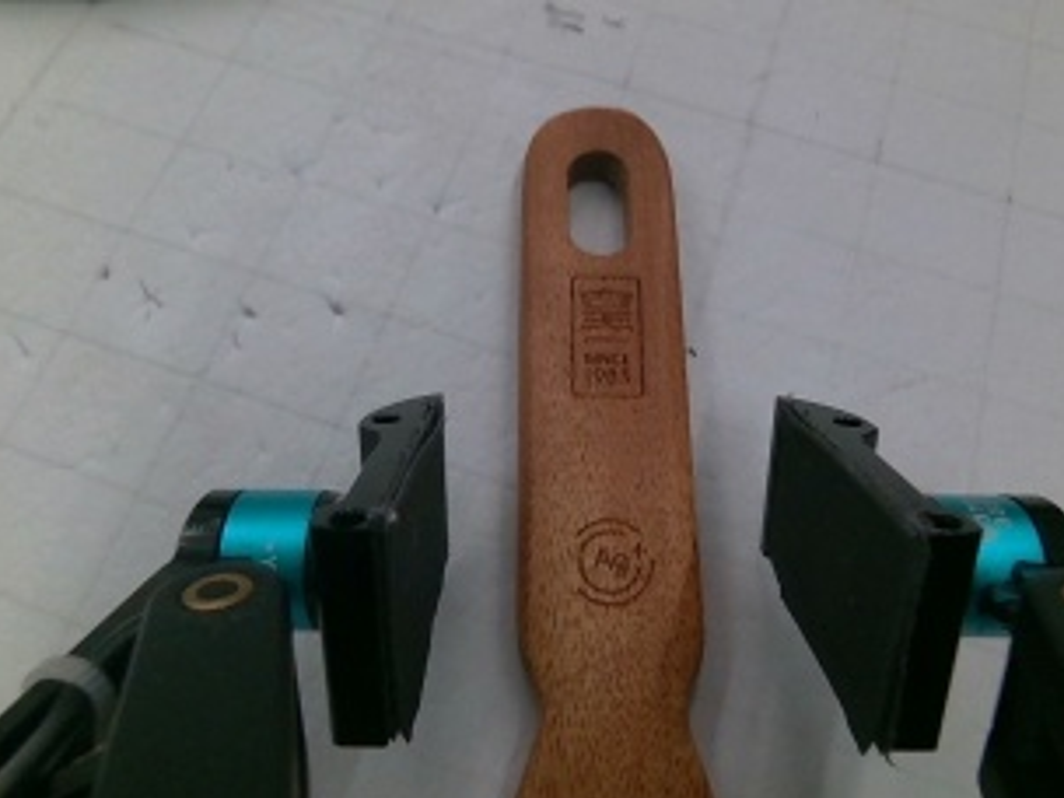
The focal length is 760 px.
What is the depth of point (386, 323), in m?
0.12
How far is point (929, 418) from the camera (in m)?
0.12
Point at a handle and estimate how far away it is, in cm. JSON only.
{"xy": [614, 782], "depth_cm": 9.7}
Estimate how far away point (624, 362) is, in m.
0.11
